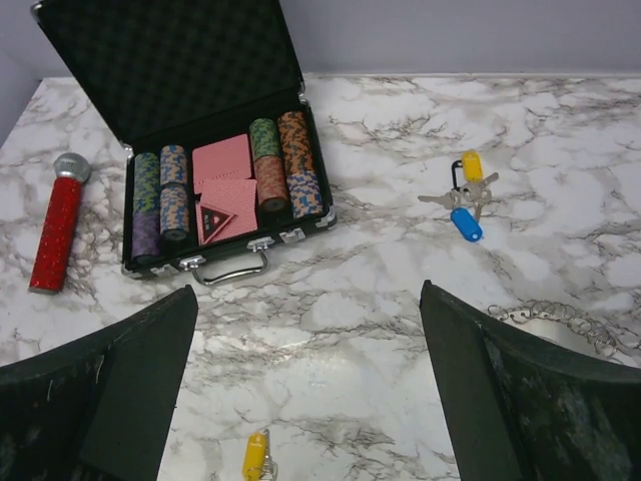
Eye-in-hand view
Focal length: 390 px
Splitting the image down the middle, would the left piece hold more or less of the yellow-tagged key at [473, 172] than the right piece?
less

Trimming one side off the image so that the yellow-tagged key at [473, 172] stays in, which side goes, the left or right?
left

